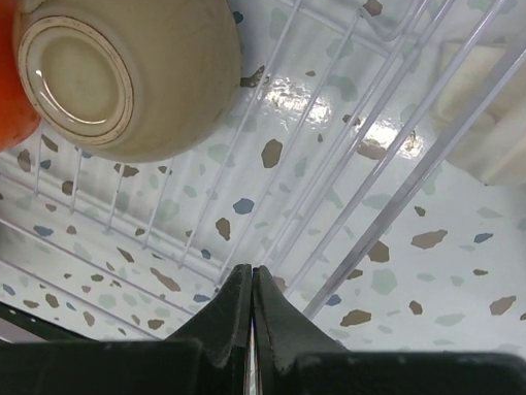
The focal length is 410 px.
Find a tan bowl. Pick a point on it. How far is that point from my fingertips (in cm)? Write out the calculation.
Where the fingertips would meet: at (251, 272), depth: about 14.9 cm
Tan bowl: at (129, 53), depth: about 15.9 cm
Forward = object depth - fingertip depth = 15.9 - 14.9 = 1.0 cm
Right of the fingertips: about -4.9 cm
Down from the fingertips: about -8.5 cm
Total distance = sqrt(forward^2 + right^2 + down^2) = sqrt(1.0^2 + (-4.9)^2 + (-8.5)^2) = 9.9 cm
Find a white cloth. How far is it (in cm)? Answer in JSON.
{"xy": [521, 144], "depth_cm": 16.7}
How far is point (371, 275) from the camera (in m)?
0.29
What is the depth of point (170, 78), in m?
0.17
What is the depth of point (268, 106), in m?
0.24
